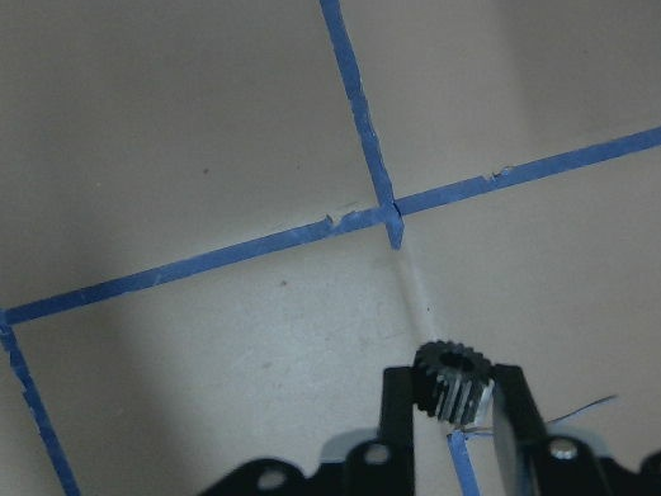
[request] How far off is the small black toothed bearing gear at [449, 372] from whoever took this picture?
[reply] 150 millimetres
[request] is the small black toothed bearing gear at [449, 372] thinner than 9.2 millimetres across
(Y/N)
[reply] N
